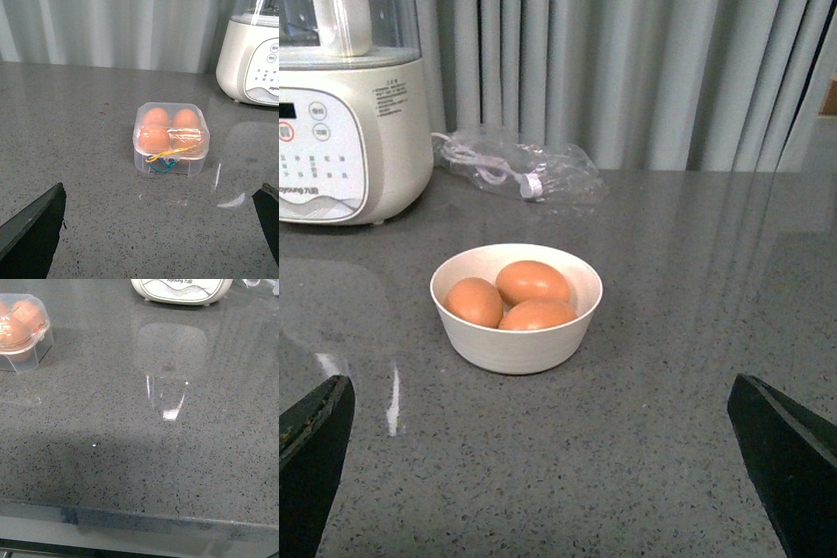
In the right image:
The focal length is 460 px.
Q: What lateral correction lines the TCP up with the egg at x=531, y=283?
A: Right 1.8 cm
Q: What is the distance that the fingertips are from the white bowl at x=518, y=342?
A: 18.0 cm
